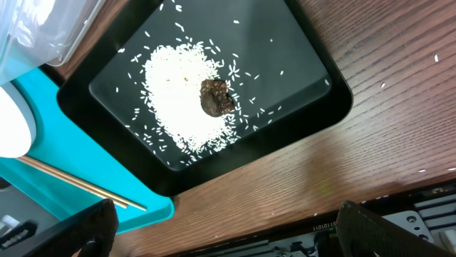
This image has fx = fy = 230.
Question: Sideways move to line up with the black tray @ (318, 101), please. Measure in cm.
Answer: 9.5 cm right or so.

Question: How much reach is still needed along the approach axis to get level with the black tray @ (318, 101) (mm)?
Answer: Approx. 157 mm.

